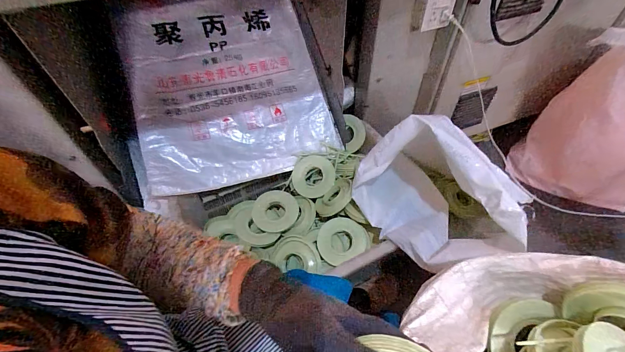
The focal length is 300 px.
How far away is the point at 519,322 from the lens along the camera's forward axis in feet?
1.455

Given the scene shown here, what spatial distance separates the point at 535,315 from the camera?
0.439 metres

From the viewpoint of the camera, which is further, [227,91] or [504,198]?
[227,91]

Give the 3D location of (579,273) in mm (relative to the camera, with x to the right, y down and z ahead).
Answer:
(377, 137, 418)

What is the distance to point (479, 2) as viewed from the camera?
0.713m

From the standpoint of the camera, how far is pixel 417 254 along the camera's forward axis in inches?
23.97

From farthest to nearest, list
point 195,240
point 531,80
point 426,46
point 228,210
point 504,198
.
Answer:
point 531,80 → point 228,210 → point 426,46 → point 504,198 → point 195,240

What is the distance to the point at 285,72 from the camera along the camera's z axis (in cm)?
95.7

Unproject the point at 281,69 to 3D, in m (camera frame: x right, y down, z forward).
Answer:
(-0.101, -0.343, 0.952)

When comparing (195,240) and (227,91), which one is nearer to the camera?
(195,240)

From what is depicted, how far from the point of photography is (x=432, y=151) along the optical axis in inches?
32.70

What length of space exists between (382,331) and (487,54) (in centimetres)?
82.9

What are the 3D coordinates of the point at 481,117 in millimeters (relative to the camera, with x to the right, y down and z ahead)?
(582, -200, 1020)

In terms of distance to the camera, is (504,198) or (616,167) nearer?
(504,198)

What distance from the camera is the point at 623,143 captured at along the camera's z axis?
78.7 centimetres

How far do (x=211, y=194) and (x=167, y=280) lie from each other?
530mm

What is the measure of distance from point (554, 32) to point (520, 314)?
2.820 feet

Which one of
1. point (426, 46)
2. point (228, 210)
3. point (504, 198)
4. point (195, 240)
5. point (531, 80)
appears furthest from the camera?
point (531, 80)

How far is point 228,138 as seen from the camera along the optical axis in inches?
35.37

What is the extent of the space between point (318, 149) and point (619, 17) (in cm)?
110.7

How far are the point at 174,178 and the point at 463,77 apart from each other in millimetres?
889

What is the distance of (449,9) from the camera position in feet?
2.323

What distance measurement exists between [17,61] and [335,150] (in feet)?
2.429
